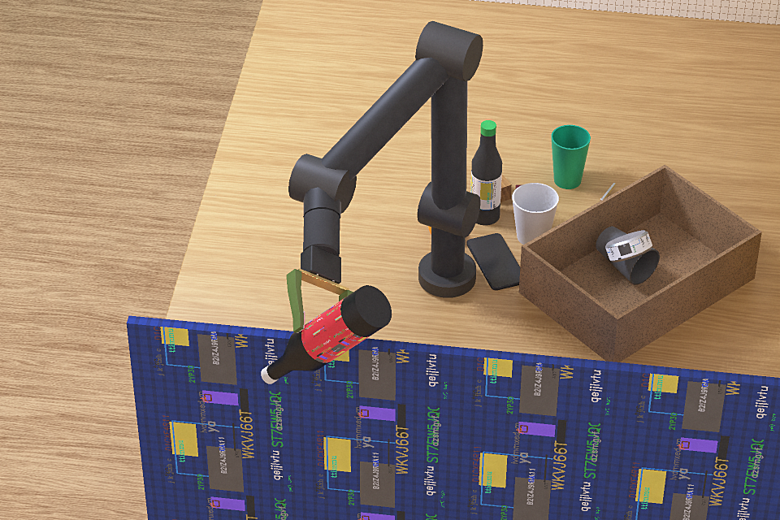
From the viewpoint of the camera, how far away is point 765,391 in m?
3.74

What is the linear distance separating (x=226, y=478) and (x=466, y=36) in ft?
3.14

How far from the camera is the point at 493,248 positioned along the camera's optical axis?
426.2cm

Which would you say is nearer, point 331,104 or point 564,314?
point 564,314

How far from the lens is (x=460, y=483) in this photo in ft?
13.12

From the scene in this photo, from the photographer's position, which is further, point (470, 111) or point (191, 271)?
point (470, 111)

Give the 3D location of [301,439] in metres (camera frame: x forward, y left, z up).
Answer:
(3.979, 0.161, -0.329)

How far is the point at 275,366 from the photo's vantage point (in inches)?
147.25

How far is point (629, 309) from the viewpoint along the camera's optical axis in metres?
3.97

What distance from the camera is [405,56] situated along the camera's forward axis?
474.1cm

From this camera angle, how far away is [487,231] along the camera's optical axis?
14.149 ft

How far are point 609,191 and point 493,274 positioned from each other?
35.0 centimetres

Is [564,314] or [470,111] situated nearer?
[564,314]

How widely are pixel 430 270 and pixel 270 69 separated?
0.76 meters

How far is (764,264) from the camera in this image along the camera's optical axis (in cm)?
424.1

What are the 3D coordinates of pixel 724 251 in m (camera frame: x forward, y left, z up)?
(4.089, -0.629, 0.016)

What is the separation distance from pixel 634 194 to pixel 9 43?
2.37 metres

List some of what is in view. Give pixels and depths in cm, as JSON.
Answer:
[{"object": "can", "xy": [629, 246], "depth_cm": 407.1}, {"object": "bottle", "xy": [487, 175], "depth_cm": 423.8}]
